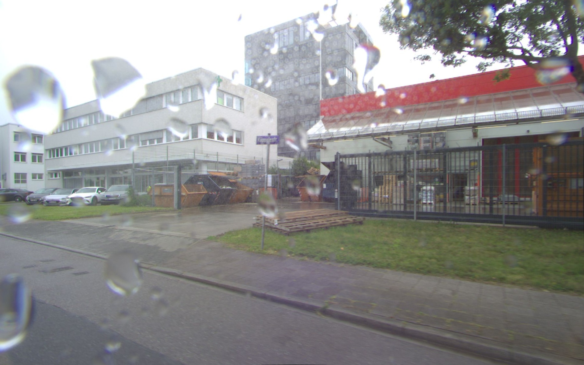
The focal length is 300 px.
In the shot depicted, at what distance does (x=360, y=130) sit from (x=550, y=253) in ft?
51.9

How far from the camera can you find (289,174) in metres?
35.9

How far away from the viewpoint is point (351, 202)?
12.0m

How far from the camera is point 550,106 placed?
63.4 feet

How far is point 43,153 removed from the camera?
195 feet

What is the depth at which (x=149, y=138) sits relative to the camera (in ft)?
110

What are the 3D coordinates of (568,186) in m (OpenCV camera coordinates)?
(8.20, -0.05, 8.86)

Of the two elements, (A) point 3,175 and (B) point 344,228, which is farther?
(A) point 3,175

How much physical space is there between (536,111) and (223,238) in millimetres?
17736

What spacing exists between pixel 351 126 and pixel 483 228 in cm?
1880

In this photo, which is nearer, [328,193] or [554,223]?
[554,223]

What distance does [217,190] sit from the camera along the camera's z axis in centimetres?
2045

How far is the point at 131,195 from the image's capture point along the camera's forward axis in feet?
64.8

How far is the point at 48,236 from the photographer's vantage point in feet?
33.6

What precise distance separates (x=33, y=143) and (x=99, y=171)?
27787 millimetres

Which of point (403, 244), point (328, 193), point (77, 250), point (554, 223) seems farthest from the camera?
point (328, 193)

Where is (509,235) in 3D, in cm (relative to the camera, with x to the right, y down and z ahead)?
(572, 121, 786)

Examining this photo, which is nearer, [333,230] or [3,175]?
[333,230]

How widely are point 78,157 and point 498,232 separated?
49.6m

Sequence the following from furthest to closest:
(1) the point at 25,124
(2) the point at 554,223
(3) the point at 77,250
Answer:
1. (1) the point at 25,124
2. (2) the point at 554,223
3. (3) the point at 77,250

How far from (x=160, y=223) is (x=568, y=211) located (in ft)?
45.4

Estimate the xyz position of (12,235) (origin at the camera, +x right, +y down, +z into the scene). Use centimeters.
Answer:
(-978, 160, 1043)

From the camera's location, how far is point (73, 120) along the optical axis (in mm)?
45325
